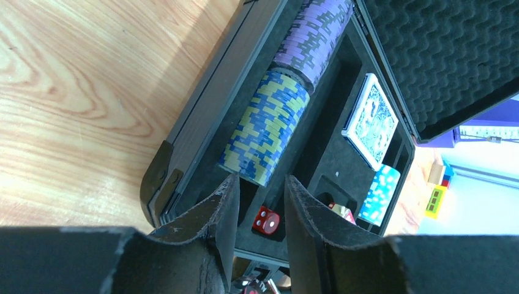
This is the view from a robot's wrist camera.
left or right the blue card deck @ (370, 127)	right
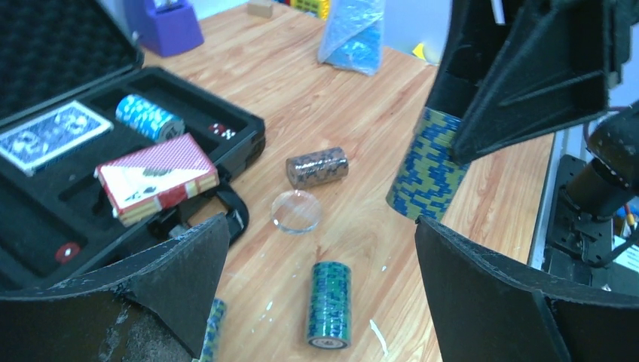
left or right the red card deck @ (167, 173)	left
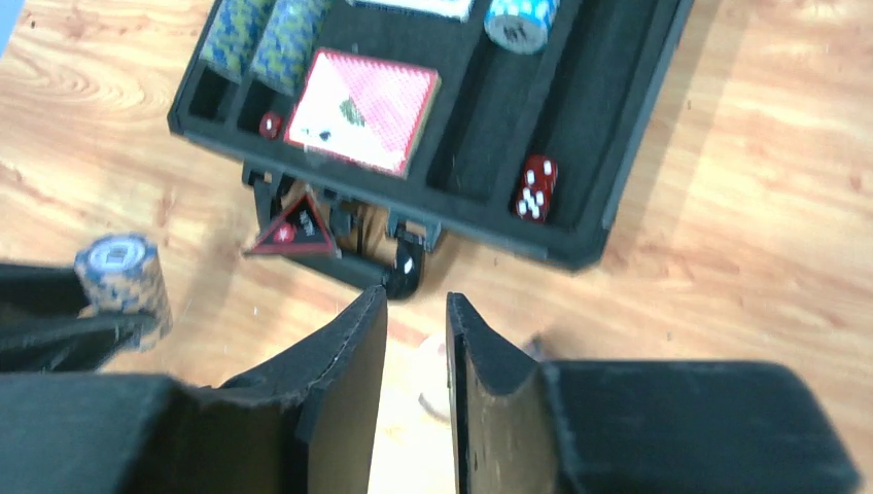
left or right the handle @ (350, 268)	left
